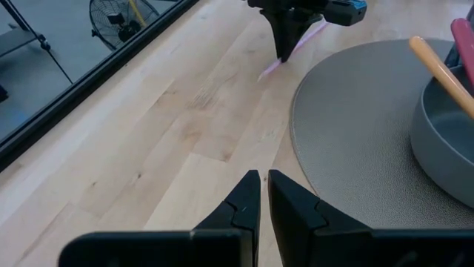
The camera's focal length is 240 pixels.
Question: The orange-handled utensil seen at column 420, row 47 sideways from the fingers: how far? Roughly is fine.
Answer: Right 167 millimeters.

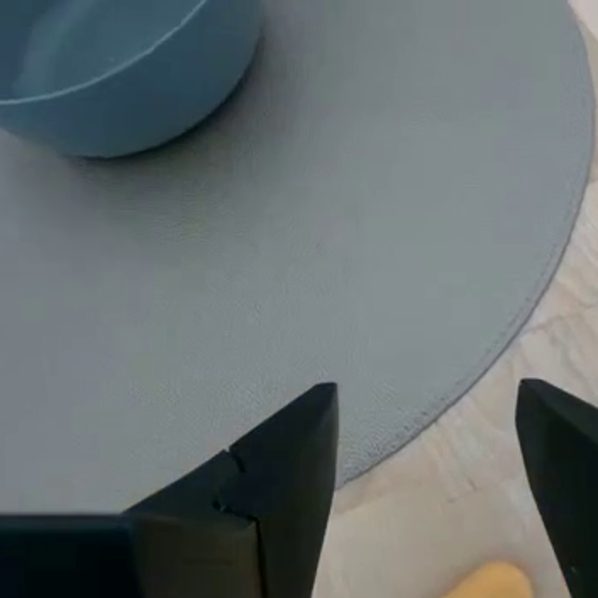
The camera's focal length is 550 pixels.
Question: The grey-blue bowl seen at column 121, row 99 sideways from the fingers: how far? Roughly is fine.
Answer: Left 111 millimeters.

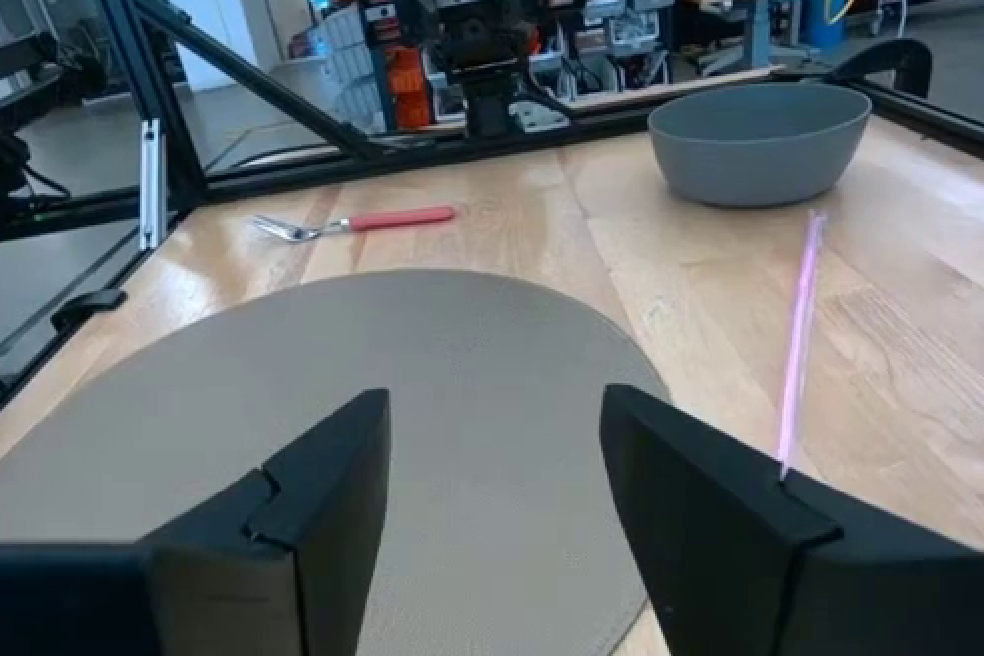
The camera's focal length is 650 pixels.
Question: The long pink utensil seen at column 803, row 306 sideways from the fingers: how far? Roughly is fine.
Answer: Right 210 millimeters.

